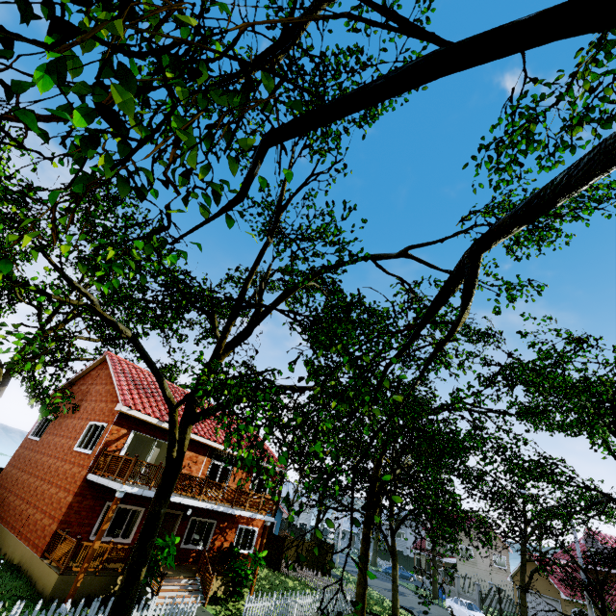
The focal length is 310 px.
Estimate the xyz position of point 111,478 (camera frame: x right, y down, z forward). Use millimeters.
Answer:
(-8867, 7696, 13875)

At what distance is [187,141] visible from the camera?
1.57 metres

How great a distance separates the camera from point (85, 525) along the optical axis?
1328 cm

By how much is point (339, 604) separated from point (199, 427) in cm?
1507

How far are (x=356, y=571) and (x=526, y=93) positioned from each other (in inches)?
1992

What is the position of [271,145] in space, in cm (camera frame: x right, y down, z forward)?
(-18, -82, 156)

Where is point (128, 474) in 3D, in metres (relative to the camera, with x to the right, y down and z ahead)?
(-7.17, 6.63, 12.30)

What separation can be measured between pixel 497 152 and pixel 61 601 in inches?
724

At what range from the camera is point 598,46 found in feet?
12.5

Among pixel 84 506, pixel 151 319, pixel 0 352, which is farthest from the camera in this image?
pixel 84 506

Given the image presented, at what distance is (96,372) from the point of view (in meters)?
19.2

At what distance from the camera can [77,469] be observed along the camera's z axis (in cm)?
1413

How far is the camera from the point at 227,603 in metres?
14.9

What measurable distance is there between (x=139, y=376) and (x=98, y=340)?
1351 centimetres

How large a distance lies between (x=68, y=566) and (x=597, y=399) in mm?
20002

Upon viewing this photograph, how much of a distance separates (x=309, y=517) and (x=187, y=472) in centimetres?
6475

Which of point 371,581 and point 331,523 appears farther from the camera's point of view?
point 371,581

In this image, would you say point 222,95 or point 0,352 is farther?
point 0,352

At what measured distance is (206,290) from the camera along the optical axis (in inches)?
451

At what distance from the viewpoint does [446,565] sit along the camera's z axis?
43.0 metres

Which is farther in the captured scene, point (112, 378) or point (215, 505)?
point (112, 378)

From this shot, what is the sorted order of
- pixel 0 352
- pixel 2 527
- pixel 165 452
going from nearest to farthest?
pixel 0 352 < pixel 2 527 < pixel 165 452

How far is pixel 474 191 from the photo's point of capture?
5.94m
